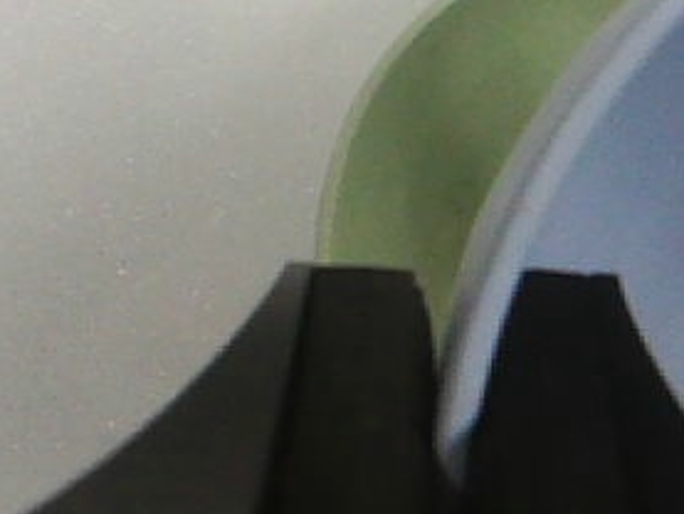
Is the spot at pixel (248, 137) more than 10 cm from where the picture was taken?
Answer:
Yes
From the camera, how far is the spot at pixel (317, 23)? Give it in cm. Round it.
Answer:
Roughly 29 cm.
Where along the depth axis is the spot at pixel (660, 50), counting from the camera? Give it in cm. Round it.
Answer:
13 cm, roughly.
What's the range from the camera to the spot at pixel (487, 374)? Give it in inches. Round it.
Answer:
Estimated at 4 in.
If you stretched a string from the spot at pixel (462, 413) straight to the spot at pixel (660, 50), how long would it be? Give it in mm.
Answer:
It comes to 52 mm.
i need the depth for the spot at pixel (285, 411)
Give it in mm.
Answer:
It's about 92 mm away.
